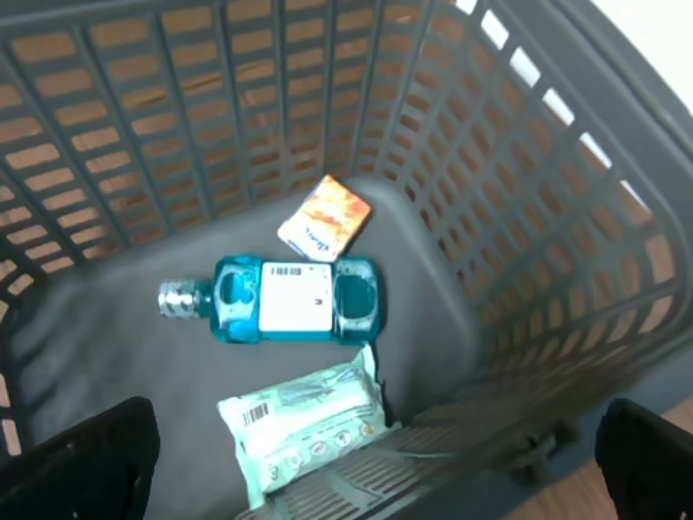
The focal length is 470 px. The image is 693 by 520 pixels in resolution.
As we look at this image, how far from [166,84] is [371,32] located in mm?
144

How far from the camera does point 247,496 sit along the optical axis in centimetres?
34.9

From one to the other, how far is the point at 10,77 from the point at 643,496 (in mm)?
316

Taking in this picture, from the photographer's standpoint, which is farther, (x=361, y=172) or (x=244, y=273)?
(x=361, y=172)

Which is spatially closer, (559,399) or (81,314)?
(559,399)

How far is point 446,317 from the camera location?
42.8 centimetres

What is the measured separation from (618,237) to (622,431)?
0.221m

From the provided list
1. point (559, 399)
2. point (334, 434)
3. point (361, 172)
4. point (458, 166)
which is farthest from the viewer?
point (361, 172)

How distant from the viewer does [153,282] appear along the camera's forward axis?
41.2 centimetres

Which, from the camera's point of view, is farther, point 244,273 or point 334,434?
point 244,273

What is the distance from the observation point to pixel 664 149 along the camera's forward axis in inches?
9.06

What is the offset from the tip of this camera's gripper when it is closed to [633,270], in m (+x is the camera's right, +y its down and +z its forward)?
(0.161, -0.028, 0.165)

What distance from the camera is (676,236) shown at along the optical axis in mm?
235

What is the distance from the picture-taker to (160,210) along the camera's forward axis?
0.385 meters

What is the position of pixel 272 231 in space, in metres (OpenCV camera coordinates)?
(-0.068, -0.026, 0.440)

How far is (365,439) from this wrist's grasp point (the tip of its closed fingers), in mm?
271

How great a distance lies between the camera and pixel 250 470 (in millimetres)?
344

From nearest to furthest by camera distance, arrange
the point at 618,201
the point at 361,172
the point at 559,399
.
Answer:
the point at 559,399 → the point at 618,201 → the point at 361,172

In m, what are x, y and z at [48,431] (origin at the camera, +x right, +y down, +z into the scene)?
(-0.219, 0.126, 0.355)

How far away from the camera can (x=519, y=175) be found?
322 mm

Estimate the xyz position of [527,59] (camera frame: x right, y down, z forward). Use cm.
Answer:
(11.0, -12.1, 27.7)

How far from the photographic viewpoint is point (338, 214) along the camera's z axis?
42.7 cm

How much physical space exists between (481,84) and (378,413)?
251 millimetres

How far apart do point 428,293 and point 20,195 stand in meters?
0.321

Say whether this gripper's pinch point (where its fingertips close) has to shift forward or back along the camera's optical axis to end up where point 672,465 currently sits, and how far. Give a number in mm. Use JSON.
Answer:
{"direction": "back", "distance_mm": 27}

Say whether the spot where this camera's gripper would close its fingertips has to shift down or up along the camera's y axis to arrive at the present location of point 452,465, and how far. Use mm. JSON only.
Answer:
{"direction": "down", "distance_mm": 41}

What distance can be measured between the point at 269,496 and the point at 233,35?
1.018 feet
